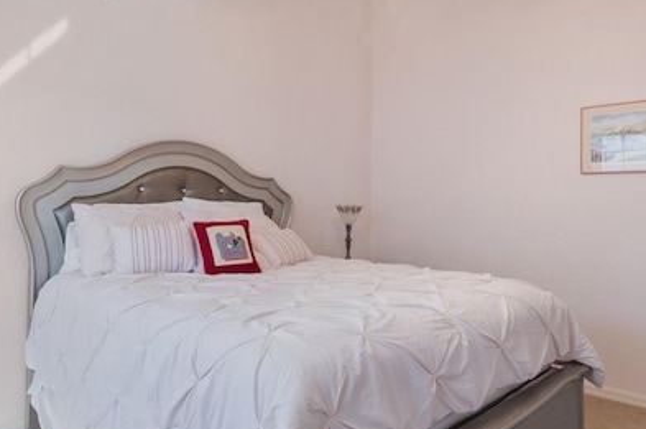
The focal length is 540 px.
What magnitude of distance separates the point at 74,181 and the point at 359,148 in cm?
223

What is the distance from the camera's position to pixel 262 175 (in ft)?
12.9

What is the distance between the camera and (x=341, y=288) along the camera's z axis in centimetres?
227

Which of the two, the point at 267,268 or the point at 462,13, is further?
the point at 462,13

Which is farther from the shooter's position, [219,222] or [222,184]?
[222,184]

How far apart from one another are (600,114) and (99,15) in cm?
304

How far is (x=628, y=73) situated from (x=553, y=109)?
0.48m

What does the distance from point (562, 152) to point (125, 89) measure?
2.75 metres

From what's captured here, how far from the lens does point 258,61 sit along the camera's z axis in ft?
12.8

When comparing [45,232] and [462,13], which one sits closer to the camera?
[45,232]

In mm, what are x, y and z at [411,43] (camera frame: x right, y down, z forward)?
(716, -1359, 4273)

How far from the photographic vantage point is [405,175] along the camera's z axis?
4.34 metres

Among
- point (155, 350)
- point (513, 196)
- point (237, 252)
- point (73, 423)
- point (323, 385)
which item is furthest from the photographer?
point (513, 196)

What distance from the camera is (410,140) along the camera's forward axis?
4296 millimetres

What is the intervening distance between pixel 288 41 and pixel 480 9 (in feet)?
4.64

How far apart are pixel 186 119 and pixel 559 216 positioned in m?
2.51

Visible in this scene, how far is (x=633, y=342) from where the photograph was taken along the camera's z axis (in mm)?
3069

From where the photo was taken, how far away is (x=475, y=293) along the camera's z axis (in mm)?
2067

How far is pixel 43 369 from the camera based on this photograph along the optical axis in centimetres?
263

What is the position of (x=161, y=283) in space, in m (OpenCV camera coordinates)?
(-0.71, 0.31, 2.44)

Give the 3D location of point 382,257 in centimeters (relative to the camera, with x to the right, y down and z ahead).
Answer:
(51, 37, 454)

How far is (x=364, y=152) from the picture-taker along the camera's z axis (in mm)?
4553

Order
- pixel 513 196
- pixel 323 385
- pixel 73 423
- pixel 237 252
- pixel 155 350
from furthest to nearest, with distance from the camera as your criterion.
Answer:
pixel 513 196
pixel 237 252
pixel 73 423
pixel 155 350
pixel 323 385
